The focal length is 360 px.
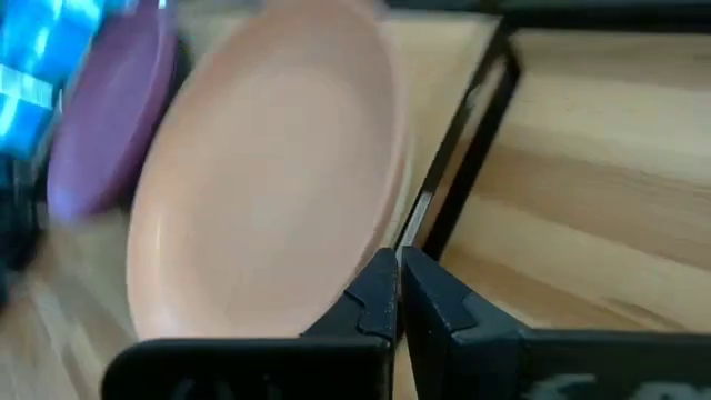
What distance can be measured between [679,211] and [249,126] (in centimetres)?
22.3

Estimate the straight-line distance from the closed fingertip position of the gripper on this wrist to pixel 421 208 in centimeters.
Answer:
5.3

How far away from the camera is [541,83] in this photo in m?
0.19

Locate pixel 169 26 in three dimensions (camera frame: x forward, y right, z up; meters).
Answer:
(0.266, -0.144, 0.130)

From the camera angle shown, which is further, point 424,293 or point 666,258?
point 666,258

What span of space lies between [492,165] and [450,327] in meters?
0.15

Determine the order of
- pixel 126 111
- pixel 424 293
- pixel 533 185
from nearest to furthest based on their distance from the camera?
pixel 424 293 → pixel 533 185 → pixel 126 111

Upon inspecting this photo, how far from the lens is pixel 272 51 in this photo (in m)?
0.22

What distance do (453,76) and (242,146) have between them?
0.442 ft

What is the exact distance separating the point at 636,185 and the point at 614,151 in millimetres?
18

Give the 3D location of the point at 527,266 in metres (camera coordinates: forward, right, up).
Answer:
(0.171, 0.079, -0.031)

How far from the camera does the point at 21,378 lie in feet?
1.46

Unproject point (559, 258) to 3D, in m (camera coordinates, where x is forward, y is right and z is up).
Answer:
(0.165, 0.091, -0.027)

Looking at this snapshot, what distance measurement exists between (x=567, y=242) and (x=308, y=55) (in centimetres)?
16.6

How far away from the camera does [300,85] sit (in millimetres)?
209

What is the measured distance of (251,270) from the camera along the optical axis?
19.4 cm

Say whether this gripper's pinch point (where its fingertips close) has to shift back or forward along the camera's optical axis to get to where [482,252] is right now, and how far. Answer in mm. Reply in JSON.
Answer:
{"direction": "forward", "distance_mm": 75}

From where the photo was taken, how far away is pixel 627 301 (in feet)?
0.48

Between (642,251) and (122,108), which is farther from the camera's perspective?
(122,108)

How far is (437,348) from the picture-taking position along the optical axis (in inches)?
2.62

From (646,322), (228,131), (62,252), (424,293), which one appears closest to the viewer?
(424,293)

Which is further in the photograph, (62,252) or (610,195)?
(62,252)

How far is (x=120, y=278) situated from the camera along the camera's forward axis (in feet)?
1.24

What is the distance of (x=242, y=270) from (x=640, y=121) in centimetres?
20.8

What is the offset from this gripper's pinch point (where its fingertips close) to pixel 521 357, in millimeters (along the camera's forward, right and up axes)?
(-71, 6, 2)

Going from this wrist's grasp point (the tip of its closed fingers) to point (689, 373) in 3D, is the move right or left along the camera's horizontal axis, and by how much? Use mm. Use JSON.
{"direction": "right", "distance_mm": 22}

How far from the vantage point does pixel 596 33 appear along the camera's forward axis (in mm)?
179
